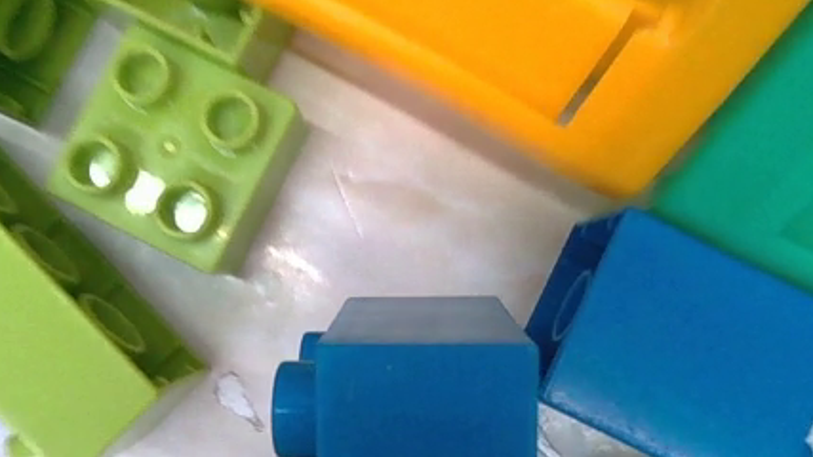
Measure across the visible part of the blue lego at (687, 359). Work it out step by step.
True size ≈ 3.0 cm
Edges: (643, 449), (736, 260)
Apparent size = sqrt((736 - 643)^2 + (449 - 260)^2) = 211 px
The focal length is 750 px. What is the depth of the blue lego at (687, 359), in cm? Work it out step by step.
Depth = focal length * true size / apparent size = 750 * 3.0 / 211 = 10.7 cm
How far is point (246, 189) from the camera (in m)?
0.120
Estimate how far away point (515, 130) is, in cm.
11.1
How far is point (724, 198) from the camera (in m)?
0.104
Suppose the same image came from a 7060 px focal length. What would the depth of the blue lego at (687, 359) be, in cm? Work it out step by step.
Depth = focal length * true size / apparent size = 7060 * 3.0 / 211 = 100.4 cm
